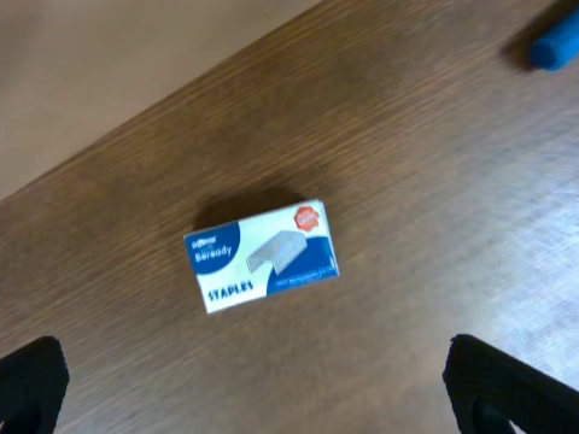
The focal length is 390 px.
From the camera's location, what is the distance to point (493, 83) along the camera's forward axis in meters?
0.168

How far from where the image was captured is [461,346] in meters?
0.093

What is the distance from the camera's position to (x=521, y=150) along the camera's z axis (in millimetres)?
169

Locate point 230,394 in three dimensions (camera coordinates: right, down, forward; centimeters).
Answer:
(-2.4, 7.3, 15.9)

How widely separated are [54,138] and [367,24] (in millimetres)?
135

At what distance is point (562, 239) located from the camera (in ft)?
0.564

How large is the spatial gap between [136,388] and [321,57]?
155 mm

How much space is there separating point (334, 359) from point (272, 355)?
0.086 feet

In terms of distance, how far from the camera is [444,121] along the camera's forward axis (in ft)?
0.544

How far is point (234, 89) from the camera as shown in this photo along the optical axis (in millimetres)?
157

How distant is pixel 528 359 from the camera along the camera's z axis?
0.563ft

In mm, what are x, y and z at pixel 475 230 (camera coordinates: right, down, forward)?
(77, 6, 168)

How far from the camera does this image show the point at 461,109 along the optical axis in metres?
0.166

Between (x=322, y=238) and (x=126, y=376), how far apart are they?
0.323 feet
